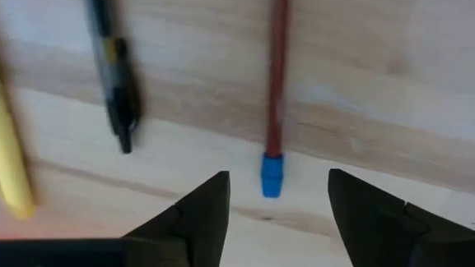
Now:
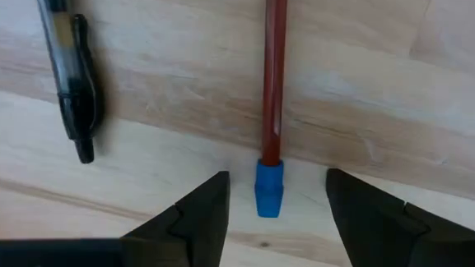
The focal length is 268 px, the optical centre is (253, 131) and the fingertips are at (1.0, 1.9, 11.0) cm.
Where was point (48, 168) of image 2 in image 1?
[95, 156]
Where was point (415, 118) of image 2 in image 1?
[389, 120]
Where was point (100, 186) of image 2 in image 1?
[137, 171]
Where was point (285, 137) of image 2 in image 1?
[285, 134]
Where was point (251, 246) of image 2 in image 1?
[256, 219]
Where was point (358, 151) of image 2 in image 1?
[344, 146]
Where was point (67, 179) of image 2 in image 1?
[109, 165]
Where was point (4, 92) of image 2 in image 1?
[62, 97]
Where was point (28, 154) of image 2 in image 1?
[79, 144]
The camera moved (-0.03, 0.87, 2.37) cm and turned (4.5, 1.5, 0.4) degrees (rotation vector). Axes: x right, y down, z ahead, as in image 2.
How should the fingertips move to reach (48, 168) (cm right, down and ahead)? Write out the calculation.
Match in image 1: (95, 156)
Lens distortion: small
Corrected for the turn = (95, 156) rotated by (-4.5, -1.5, -0.4) degrees = (84, 179)
Disparity in x = 84 - 48 = 36 px
Pixels from centre = 84 - 253 = -169 px
Depth = (focal length × move right - pixels from centre × move ahead) / disparity = (268 × (-0.03) - (-169) × 2.37) / 36 = (-8.04 - (-400.53)) / 36 = 392.49 / 36 = 10.9 cm
Right of the camera ≈ -8.5 cm
Down from the camera ≈ 1.5 cm
Offset = (right, down, depth) - fingertips = (-8.5, 1.5, 10.9) - (1.0, 1.9, 11.0) = (-9.5, -0.4, -0.1) cm
Would the fingertips close on that exact spot? no
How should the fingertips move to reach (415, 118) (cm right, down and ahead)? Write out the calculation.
Match in image 1: (389, 120)
Lens distortion: small
Corrected for the turn = (389, 120) rotated by (-4.5, -1.5, -0.4) degrees = (380, 140)
Disparity in x = 380 - 415 = -35 px
Pixels from centre = 380 - 253 = 127 px
Depth = (focal length × move right - pixels from centre × move ahead) / disparity = (268 × (-0.03) - 127 × 2.37) / (-35) = (-8.04 - 300.99) / (-35) = -309.03 / (-35) = 8.8 cm
Right of the camera = (x - centre x) × depth / focal length = (415 - 253) × 8.8 / 268 = 5.3 cm
Down from the camera = (y - centre y) × depth / focal length = (118 - 131) × 8.8 / 268 = -0.4 cm
Offset = (right, down, depth) - fingertips = (5.3, -0.4, 8.8) - (1.0, 1.9, 11.0) = (4.3, -2.3, -2.2) cm
Would the fingertips close on that exact spot? no
